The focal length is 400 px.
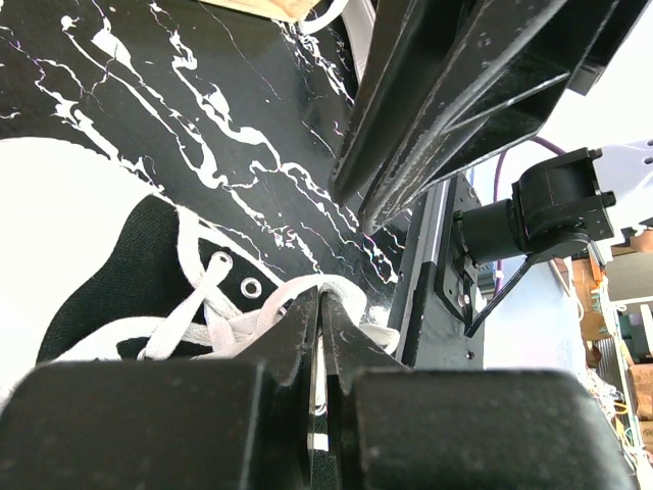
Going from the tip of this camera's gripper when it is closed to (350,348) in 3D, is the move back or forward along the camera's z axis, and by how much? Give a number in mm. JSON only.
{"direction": "back", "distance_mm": 60}

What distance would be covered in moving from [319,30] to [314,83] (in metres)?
0.067

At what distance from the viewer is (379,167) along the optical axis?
0.132 metres

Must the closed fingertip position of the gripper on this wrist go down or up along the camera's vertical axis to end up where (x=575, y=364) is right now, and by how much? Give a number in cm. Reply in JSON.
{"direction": "down", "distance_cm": 19.9}

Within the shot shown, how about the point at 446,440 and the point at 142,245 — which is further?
the point at 142,245

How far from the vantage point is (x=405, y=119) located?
0.120 m

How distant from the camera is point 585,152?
1.154ft

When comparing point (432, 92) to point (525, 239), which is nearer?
point (432, 92)

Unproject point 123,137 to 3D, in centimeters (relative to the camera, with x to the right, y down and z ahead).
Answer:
(-9.9, -5.4, 19.1)

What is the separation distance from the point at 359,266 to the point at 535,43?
0.204m

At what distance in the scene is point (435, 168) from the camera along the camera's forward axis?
0.129 metres

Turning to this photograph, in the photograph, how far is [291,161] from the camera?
0.280 m

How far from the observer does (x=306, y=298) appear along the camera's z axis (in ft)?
0.411

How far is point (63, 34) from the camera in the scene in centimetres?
18.1

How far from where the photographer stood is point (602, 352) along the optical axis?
333.2 cm

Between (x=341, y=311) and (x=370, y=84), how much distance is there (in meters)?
0.068

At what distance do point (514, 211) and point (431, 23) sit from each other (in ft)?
1.097

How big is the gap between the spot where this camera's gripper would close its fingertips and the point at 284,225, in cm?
11.7

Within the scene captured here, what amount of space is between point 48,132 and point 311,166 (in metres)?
0.168

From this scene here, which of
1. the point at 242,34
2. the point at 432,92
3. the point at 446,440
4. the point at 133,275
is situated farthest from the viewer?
the point at 242,34

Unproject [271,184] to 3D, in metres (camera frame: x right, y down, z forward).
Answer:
(-0.036, -0.042, 0.259)

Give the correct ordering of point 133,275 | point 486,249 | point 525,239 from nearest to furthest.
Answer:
point 133,275, point 525,239, point 486,249

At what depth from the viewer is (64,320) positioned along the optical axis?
0.118 m

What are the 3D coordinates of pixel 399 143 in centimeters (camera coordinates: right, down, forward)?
(2.1, -3.0, 11.5)

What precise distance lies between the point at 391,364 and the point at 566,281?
0.889 metres

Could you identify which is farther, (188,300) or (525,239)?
(525,239)

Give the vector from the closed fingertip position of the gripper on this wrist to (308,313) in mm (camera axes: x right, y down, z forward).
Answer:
(-4, -1, -37)
